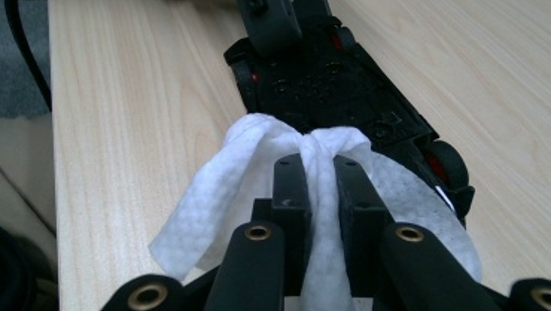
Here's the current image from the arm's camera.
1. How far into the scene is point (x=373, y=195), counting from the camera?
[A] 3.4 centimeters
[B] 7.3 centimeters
B
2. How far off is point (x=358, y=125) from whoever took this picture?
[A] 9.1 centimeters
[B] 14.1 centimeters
B
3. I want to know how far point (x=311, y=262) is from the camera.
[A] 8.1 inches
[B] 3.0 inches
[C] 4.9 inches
B
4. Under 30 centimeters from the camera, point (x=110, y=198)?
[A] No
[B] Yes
B
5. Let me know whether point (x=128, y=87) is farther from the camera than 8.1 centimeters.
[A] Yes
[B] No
A
